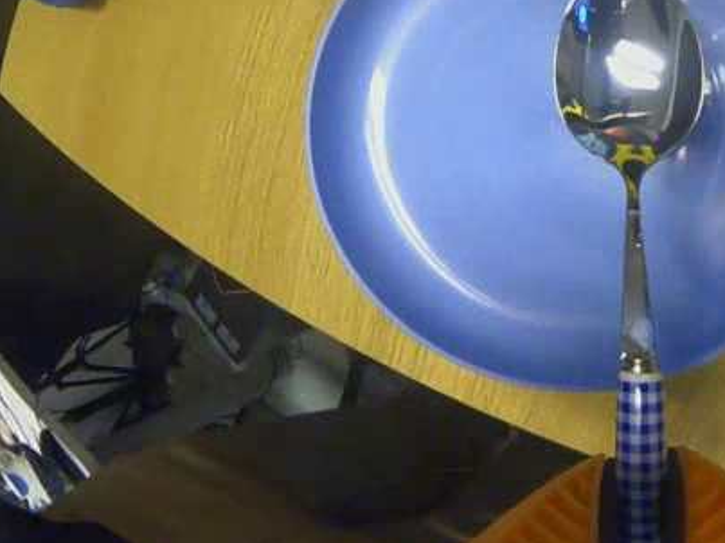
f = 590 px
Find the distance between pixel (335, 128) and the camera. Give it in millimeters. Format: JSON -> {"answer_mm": 237}
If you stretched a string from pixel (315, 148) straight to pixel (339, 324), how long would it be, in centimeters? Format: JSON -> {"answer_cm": 10.4}
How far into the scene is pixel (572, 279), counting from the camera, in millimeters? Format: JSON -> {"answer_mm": 213}
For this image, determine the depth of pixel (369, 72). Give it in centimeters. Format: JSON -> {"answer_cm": 23.1}
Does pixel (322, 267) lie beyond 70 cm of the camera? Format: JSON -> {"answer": false}
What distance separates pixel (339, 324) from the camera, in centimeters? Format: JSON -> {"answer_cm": 29.7}
